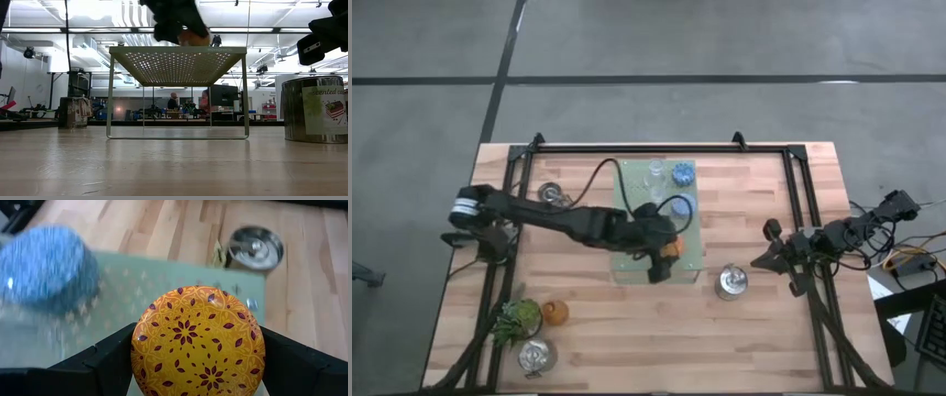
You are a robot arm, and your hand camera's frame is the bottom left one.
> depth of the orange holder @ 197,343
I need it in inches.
3.2 in
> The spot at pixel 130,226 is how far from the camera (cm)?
39.3 cm
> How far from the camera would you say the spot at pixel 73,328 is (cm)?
14.5 cm
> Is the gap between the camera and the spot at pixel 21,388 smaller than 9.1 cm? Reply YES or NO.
YES
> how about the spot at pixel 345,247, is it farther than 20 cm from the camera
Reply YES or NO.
YES
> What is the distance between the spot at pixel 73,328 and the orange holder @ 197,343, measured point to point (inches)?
4.3 in
